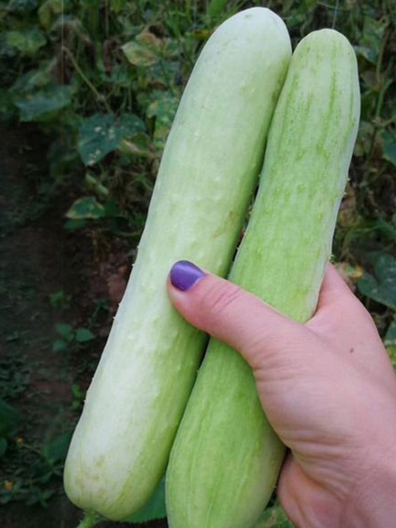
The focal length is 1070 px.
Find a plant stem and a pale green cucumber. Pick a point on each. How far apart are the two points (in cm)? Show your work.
Plant stem: pixel (87, 80), depth: about 111.3 cm
Pale green cucumber: pixel (168, 237), depth: about 59.8 cm
Gap across the image: about 20.2 cm
Depth gap = 111.3 - 59.8 = 51.5 cm
Total distance = sqrt(gap across the image^2 + depth gap^2) = sqrt(20.2^2 + 51.5^2) = 55.3 cm
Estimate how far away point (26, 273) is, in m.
1.134
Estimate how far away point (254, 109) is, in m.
0.610
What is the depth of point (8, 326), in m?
1.066
